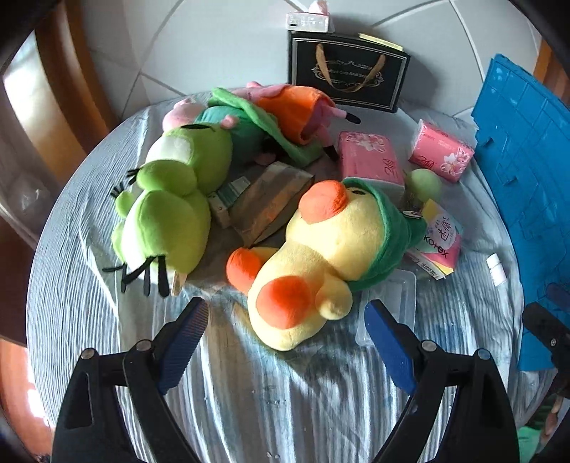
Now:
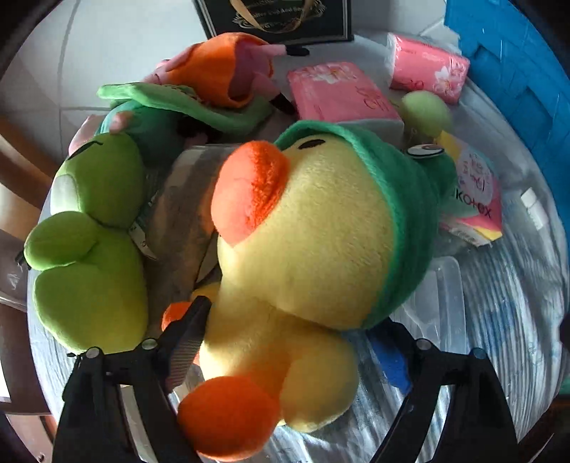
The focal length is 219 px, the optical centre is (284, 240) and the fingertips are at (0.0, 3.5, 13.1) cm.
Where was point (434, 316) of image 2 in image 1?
[396, 311]
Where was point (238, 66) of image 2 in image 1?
[312, 117]
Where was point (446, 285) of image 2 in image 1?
[407, 295]
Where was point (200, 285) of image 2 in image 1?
[256, 245]
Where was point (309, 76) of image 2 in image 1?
[355, 141]
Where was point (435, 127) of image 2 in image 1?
[426, 196]
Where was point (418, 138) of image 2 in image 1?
[413, 201]
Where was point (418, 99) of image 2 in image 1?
[422, 175]
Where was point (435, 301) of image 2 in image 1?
[397, 302]
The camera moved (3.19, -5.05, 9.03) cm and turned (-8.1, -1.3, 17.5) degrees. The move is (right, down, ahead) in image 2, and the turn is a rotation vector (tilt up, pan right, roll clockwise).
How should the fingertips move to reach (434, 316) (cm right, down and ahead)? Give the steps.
In image 1: (396, 311)
Lens distortion: too large to triangulate
Depth: about 13.7 cm
Right of the camera: about 12.0 cm
Down from the camera: about 6.1 cm
From the fingertips = (right, down, depth) - fingertips = (12.0, 6.1, 13.7) - (0.0, 3.5, 13.1) = (12.0, 2.6, 0.6) cm
If I closed now, would that point be between the fingertips? no
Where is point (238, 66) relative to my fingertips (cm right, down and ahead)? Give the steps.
In image 1: (312, 117)
Lens distortion: too large to triangulate
Depth: about 16.6 cm
Right of the camera: about -4.6 cm
Down from the camera: about -17.6 cm
From the fingertips = (right, down, depth) - fingertips = (-4.6, -17.6, 16.6) - (0.0, 3.5, 13.1) = (-4.6, -21.1, 3.5) cm
If I closed now, would that point be between the fingertips? no
